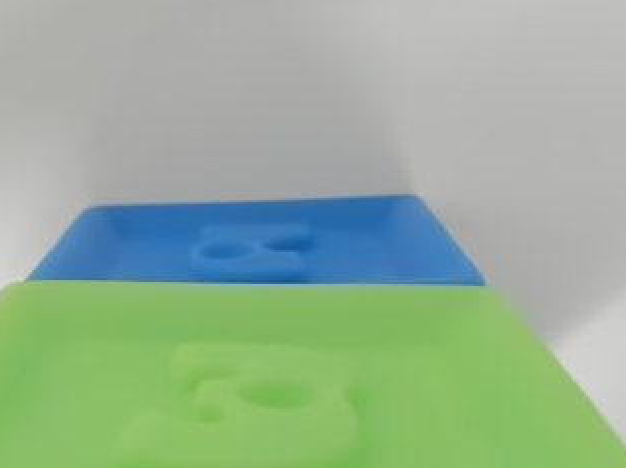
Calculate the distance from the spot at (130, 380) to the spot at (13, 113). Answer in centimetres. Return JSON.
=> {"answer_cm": 8.6}
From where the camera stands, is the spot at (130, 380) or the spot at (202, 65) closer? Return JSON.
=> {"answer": "spot at (130, 380)"}
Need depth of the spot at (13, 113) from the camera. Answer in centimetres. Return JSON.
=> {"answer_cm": 15.7}
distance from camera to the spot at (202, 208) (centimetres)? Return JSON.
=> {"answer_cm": 15.8}
